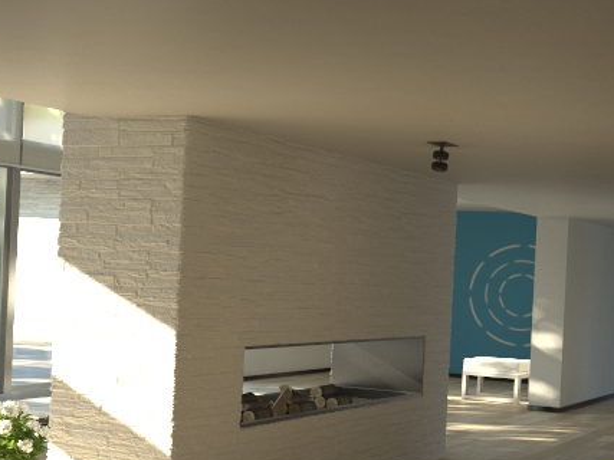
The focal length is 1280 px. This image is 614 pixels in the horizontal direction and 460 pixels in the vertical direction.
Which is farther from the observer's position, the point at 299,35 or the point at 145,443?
the point at 145,443

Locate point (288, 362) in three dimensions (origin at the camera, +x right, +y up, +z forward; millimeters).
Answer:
(-233, -1642, 15679)

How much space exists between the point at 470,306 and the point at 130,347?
447 inches

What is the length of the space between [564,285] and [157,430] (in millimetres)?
7750

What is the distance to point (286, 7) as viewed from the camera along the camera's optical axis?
3.38m

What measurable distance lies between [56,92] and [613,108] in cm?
222

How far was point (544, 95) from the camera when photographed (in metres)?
4.75

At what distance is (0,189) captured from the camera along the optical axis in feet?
35.7

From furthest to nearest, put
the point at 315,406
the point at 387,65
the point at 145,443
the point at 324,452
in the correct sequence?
the point at 315,406 > the point at 324,452 > the point at 145,443 > the point at 387,65

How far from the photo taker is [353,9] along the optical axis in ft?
11.1

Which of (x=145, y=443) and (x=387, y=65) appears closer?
(x=387, y=65)

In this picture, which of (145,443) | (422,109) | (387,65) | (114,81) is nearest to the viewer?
(387,65)

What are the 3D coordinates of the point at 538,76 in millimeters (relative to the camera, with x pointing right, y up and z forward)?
(774, 511, 4332)

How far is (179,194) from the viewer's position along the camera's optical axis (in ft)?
19.0

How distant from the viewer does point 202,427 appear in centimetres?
598

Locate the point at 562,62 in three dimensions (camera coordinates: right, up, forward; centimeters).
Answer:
(80, 52, 404)

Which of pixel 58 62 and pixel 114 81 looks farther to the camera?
pixel 114 81

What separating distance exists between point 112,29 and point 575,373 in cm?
1031

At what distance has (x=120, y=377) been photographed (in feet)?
19.3

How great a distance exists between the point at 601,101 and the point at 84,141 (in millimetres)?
2462

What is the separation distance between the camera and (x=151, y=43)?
13.1 ft

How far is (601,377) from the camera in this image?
14371 mm

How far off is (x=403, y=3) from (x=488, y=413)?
9534 millimetres
